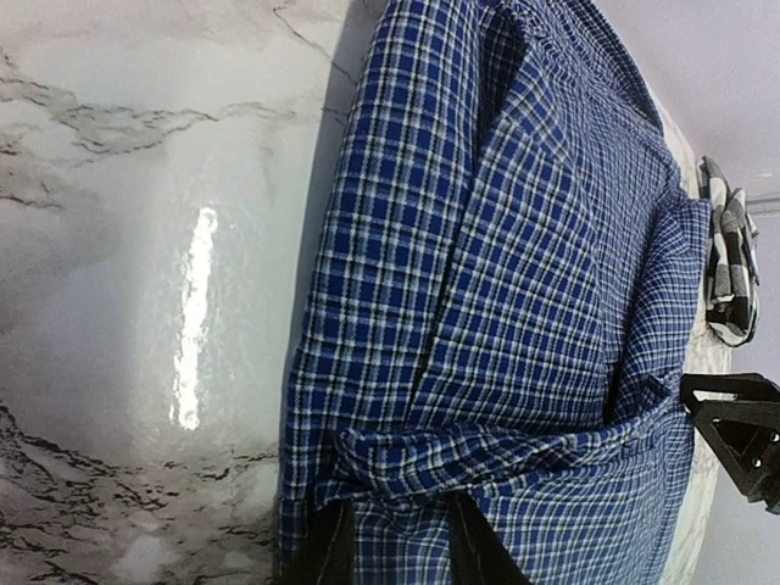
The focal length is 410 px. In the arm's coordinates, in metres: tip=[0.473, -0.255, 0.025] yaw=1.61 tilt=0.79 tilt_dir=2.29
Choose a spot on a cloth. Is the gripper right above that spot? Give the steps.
Cloth: at (733, 271)
Going straight down, the gripper lands at: (395, 511)
Error right in the image ≈ 0.438 m
Error up in the image ≈ 0.085 m
Image right, in the arm's axes = (cos(yaw), sin(yaw)) = (cos(1.61), sin(1.61)) = (-0.039, 0.999)
Image up, in the arm's axes = (-sin(yaw), cos(yaw)) = (-0.999, -0.039)
Move = error right × image right + error up × image up = 0.438 × (-0.039, 0.999) + 0.085 × (-0.999, -0.039) = (-0.102, 0.434) m
New position = tip + move = (0.473, -0.255) + (-0.102, 0.434) = (0.371, 0.179) m
Distance to move = √((-0.102)² + 0.434²) = 0.446 m
Lined up (within 0.02 m)? 0.446 ≥ 0.02, so no
